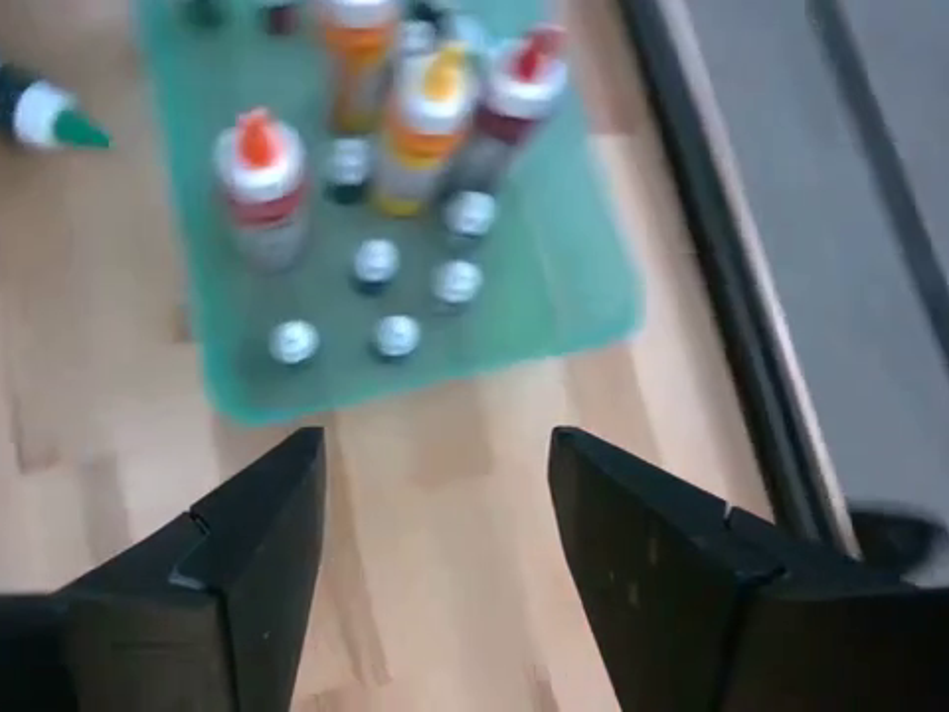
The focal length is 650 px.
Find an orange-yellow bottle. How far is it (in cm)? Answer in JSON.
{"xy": [435, 91], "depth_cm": 24.4}
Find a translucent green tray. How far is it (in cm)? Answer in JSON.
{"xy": [554, 307], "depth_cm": 34.1}
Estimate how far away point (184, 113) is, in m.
0.337
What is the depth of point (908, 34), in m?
1.520
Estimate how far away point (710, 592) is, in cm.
6.7
